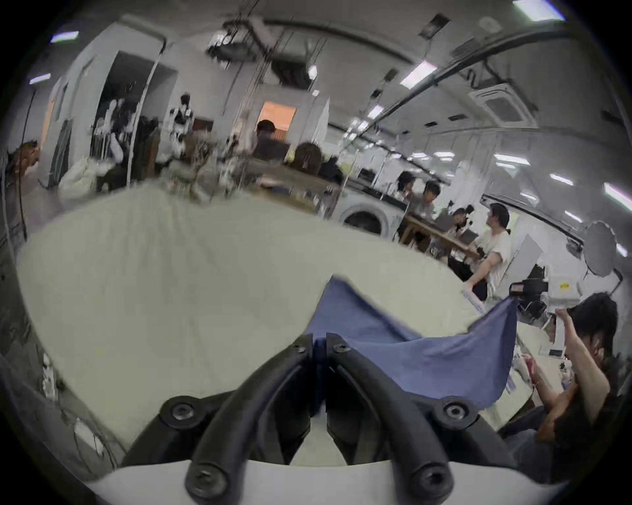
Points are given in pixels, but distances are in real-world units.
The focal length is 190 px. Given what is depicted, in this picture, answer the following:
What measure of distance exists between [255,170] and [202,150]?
3236 millimetres

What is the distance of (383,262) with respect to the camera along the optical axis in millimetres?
789

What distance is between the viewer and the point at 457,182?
518.8 cm

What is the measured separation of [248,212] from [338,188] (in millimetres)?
910

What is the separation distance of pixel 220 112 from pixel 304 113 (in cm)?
267.5

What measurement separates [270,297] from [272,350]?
0.124 meters

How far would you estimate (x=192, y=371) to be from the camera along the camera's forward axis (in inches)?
7.30

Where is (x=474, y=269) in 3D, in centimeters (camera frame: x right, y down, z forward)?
(151.3, 15.3, 137.2)

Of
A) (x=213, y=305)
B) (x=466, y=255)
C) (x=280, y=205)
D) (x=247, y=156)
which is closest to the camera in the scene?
(x=213, y=305)

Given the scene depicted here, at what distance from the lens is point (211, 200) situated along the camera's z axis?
673 millimetres

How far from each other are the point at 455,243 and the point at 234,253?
191.0 cm

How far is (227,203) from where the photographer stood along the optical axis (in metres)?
0.735

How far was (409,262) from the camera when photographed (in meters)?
0.923

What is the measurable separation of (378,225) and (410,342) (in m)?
1.321

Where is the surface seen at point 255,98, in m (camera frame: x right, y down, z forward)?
(-1.969, -5.046, 4.555)

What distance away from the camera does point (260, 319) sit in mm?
314

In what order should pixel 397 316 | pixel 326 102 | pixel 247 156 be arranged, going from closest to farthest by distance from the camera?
pixel 397 316, pixel 247 156, pixel 326 102

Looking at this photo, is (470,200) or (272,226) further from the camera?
(470,200)

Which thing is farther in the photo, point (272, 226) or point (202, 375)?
point (272, 226)

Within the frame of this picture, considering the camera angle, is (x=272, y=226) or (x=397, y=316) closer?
(x=397, y=316)

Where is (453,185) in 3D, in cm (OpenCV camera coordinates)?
(501.0, -248.0, 536.3)

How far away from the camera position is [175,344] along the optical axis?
0.671 ft

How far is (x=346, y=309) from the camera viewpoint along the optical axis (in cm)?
41.5
